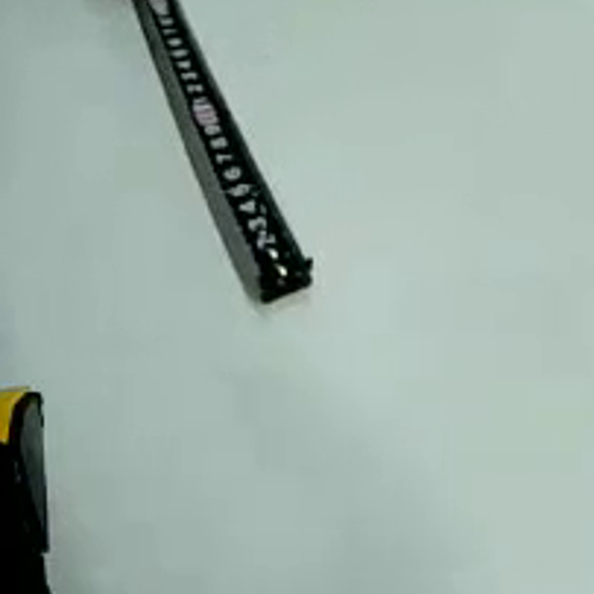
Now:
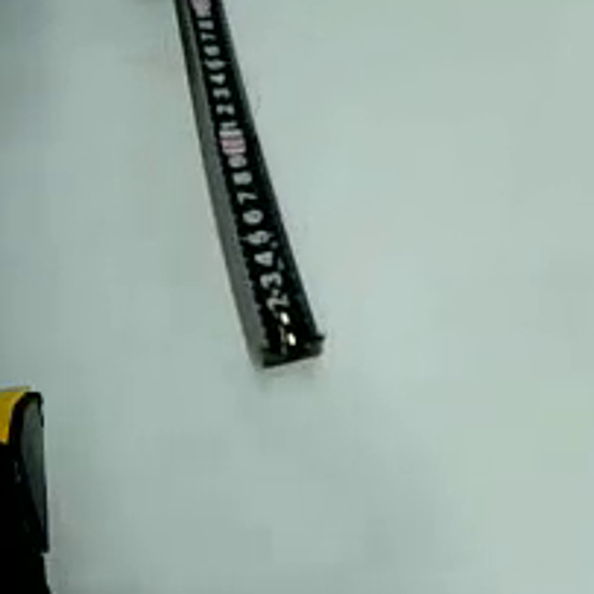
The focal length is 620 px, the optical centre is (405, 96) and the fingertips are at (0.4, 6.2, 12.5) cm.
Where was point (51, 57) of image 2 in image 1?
[24, 65]
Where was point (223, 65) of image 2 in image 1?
[188, 53]
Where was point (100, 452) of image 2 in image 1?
[99, 454]
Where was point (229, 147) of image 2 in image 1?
[204, 124]
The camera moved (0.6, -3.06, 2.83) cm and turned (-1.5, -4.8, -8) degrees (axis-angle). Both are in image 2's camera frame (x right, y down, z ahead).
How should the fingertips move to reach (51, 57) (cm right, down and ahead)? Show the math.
Same point in image 1: (24, 65)
Lens distortion: too large to triangulate
Estimated depth ≈ 29.4 cm
Right of the camera ≈ -19.0 cm
Down from the camera ≈ -2.1 cm
Offset = (right, down, depth) − fingertips = (-19.0, -2.1, 29.4) − (0.4, 6.2, 12.5) = (-19.4, -8.3, 16.9) cm
If I closed now, would that point be between the fingertips? no
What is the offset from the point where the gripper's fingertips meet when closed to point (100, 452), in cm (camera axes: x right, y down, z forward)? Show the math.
Same point in image 1: (99, 454)
Lens distortion: too large to triangulate
Estimated depth ≈ 18.8 cm
Right of the camera ≈ -11.6 cm
Down from the camera ≈ 13.6 cm
Offset = (right, down, depth) − fingertips = (-11.6, 13.6, 18.8) − (0.4, 6.2, 12.5) = (-12.0, 7.4, 6.3) cm
If I closed now, would that point be between the fingertips? no
